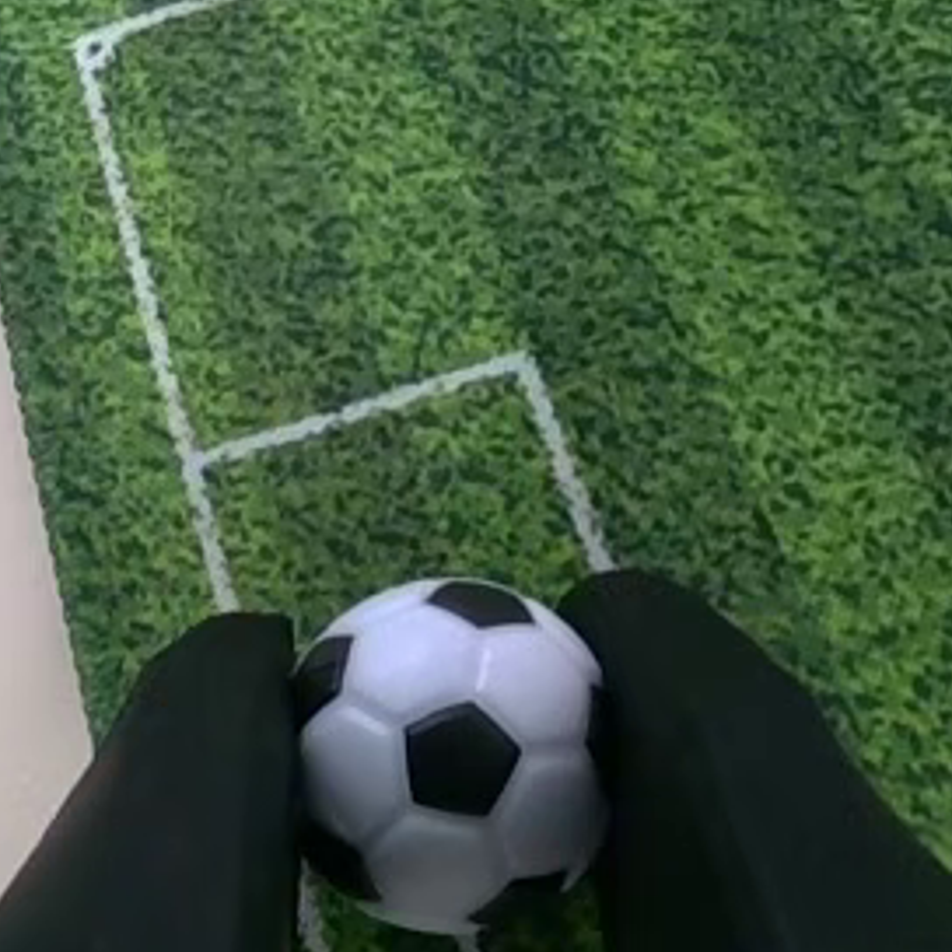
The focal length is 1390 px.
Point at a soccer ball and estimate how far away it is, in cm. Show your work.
Location: (453, 747)
Edges: (442, 581), (458, 934)
Size in the image = √((458 - 442)² + (934 - 581)²) = 353 px
Actual size ≈ 2.2 cm
Depth = focal length · actual size / size in the image = 1390 · 2.2 / 353 = 8.7 cm
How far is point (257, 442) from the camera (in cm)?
11.9
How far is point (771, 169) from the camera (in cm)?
12.3
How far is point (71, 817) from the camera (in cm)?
7.1
